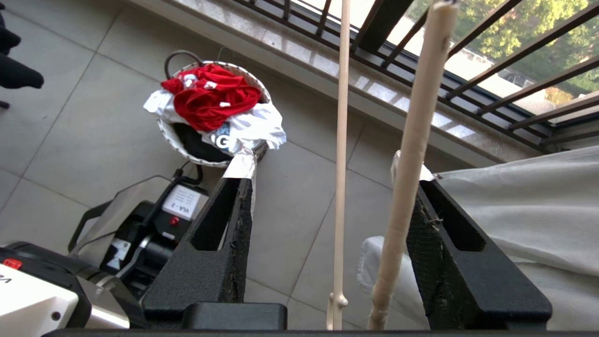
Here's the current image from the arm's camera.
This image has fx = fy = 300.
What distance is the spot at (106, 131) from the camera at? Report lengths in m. 1.288 m
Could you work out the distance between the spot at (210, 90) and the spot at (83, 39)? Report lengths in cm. 84.7 cm
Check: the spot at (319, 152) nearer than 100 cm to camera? no
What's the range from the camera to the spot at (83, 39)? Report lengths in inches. 51.3 in
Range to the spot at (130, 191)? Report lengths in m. 1.030 m
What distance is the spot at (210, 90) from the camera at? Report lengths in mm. 902 mm
